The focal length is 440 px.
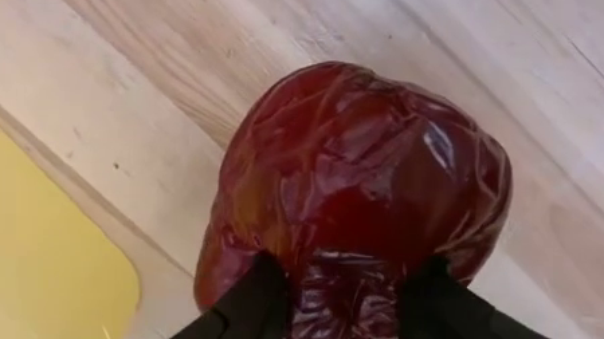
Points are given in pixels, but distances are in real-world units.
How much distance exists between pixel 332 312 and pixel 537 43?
0.114 meters

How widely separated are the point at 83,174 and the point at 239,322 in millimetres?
108

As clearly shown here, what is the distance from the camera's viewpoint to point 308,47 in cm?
14.5

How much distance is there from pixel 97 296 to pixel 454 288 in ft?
0.423

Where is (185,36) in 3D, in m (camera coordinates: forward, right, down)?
(0.144, -0.038, -0.043)

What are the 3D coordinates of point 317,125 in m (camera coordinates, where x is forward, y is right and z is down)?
(0.094, 0.003, -0.009)

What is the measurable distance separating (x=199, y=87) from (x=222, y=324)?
0.321 feet

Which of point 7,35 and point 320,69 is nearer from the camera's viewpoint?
point 320,69

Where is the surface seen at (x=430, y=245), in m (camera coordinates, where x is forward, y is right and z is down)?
(0.091, 0.027, 0.016)

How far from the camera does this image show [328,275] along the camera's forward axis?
0.090m

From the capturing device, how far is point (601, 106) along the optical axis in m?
0.148

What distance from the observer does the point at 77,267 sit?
0.153m

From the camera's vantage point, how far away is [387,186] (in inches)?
3.47

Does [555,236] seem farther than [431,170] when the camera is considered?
Yes

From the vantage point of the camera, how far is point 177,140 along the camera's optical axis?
0.149 m

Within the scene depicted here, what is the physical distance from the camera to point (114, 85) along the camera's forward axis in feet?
0.480

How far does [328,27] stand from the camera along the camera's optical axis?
144 mm

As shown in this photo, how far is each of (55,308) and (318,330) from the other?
4.52 inches

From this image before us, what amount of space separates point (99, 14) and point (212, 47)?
0.038 metres

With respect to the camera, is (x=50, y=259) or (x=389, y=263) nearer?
(x=389, y=263)

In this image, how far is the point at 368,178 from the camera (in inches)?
3.46
